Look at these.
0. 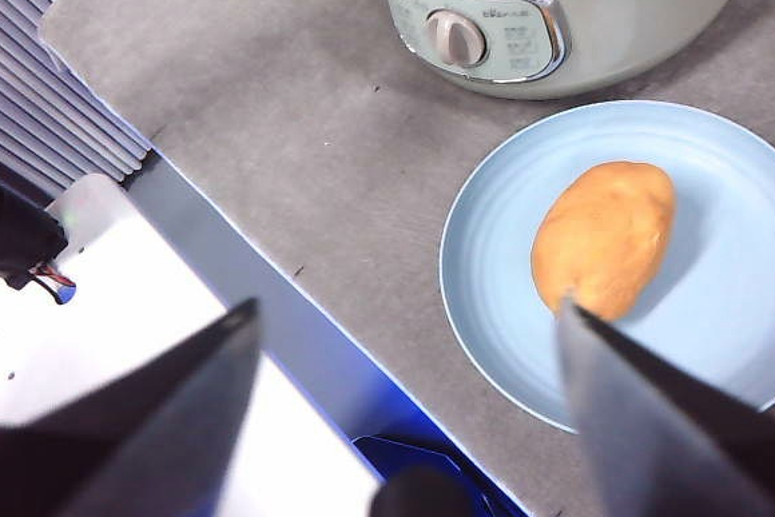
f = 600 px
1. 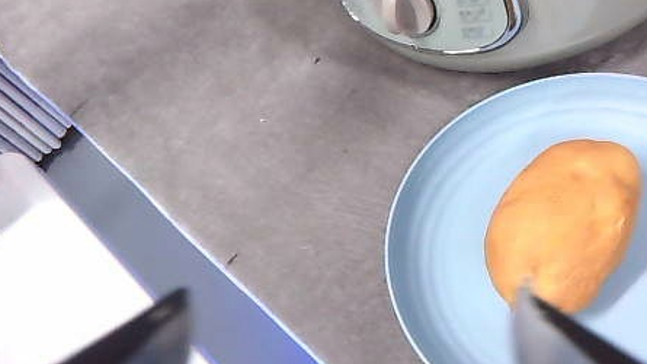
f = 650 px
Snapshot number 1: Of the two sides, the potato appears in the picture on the right.
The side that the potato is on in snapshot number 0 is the right.
